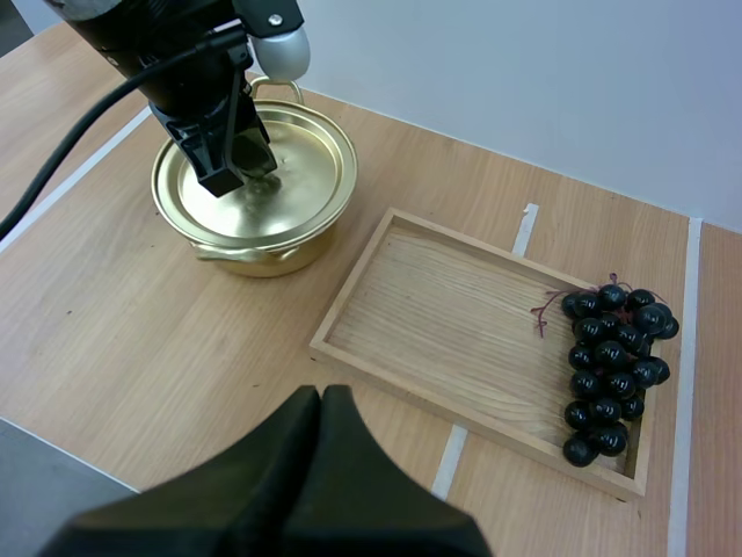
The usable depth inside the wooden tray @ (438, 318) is 16 mm.
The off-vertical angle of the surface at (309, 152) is 83°.
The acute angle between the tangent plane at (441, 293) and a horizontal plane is 1°.
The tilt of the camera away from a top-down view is 32°.
